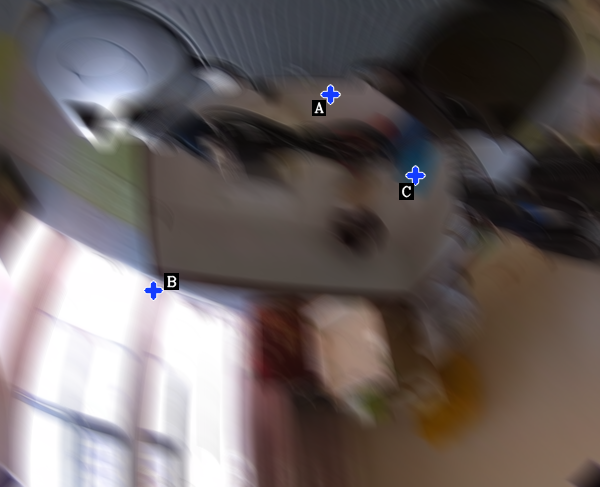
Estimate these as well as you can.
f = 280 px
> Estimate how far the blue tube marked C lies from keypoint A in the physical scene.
It's about 5.6 inches.
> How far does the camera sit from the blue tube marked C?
Approximately 12.6 inches.
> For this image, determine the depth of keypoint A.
Somewhere near 10.5 inches.
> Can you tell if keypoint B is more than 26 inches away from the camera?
Yes
